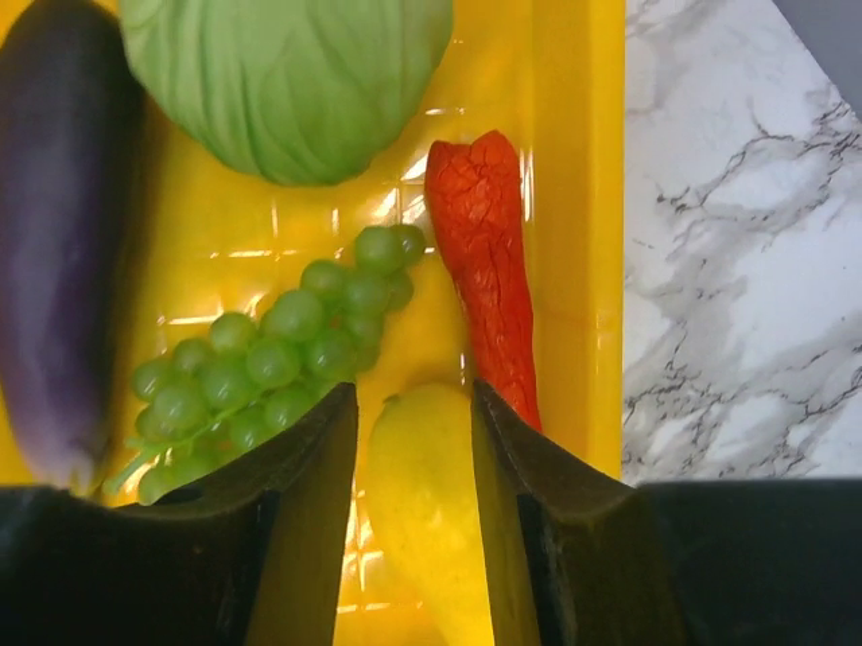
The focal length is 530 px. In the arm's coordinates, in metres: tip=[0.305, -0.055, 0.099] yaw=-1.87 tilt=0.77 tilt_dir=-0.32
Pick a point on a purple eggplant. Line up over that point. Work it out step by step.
Purple eggplant: at (70, 93)
Spot straight below the gripper: (416, 352)
Offset right in the picture ≈ -0.112 m
Offset up in the picture ≈ 0.095 m
Picture right, in the arm's axes = (cos(yaw), sin(yaw)) = (cos(-1.87), sin(-1.87)) = (-0.295, -0.956)
Picture up, in the arm's axes = (-sin(yaw), cos(yaw)) = (0.956, -0.295)
Move = offset right * picture right + offset up * picture up = -0.112 * (-0.295, -0.956) + 0.095 * (0.956, -0.295) = (0.124, 0.079) m
Target = tip + move = (0.305, -0.055) + (0.124, 0.079) = (0.429, 0.024) m
Length of the move = sqrt(0.124^2 + 0.079^2) = 0.147 m
Already lined up (within 0.02 m)? 0.147 >= 0.02, so no
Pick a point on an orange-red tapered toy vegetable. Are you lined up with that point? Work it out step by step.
Orange-red tapered toy vegetable: at (472, 178)
Spot straight below the gripper: (416, 352)
Offset right in the picture ≈ 0.022 m
Offset up in the picture ≈ 0.068 m
Picture right, in the arm's axes = (cos(yaw), sin(yaw)) = (cos(-1.87), sin(-1.87)) = (-0.295, -0.956)
Picture up, in the arm's axes = (-sin(yaw), cos(yaw)) = (0.956, -0.295)
Move = offset right * picture right + offset up * picture up = 0.022 * (-0.295, -0.956) + 0.068 * (0.956, -0.295) = (0.059, -0.041) m
Target = tip + move = (0.305, -0.055) + (0.059, -0.041) = (0.364, -0.096) m
Length of the move = sqrt(0.059^2 + (-0.041)^2) = 0.072 m
Lined up (within 0.02 m)? 0.072 >= 0.02, so no
